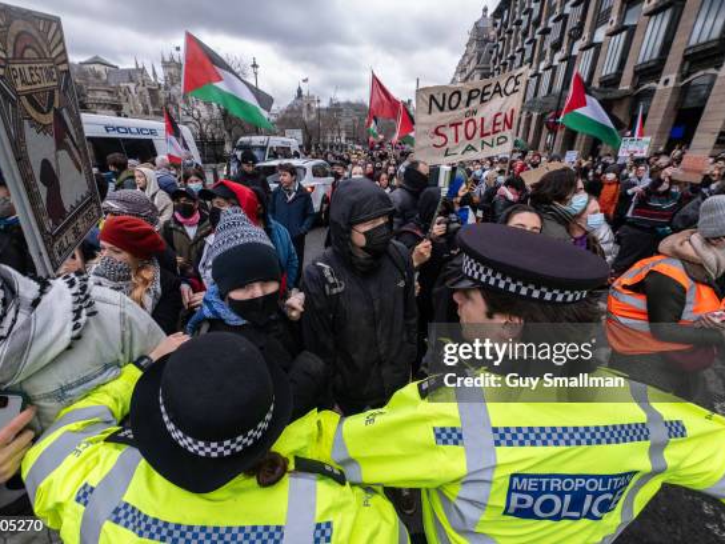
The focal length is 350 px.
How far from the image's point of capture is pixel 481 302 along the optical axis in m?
1.32

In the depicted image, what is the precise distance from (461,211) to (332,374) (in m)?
3.45

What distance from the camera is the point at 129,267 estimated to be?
2.23 m

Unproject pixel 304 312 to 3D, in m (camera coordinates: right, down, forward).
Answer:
(-0.37, 0.26, 2.21)

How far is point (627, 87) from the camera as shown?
71.7ft

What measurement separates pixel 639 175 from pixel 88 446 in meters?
13.2

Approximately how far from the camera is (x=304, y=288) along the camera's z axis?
7.37ft

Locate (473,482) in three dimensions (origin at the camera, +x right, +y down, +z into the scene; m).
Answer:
(0.32, 0.61, 1.02)

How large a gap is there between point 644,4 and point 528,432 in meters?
30.4

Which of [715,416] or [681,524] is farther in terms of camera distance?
[681,524]

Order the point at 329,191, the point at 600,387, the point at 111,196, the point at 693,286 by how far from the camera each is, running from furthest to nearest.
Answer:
the point at 329,191 → the point at 111,196 → the point at 693,286 → the point at 600,387

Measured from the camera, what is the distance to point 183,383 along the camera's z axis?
865mm

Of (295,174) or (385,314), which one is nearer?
(385,314)

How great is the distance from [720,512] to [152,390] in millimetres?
3731

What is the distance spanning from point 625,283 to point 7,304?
10.2ft

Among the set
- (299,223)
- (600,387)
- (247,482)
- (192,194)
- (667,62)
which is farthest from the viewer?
(667,62)

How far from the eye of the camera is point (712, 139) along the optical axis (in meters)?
15.3

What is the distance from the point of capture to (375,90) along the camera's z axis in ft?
25.2

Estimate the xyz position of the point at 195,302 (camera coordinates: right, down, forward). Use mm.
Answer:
(-1334, 238, 2722)

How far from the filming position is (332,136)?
7080cm

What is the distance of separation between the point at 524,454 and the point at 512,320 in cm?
43

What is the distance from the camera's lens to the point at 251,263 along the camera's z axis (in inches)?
71.5

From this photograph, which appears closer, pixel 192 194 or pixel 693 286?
pixel 693 286
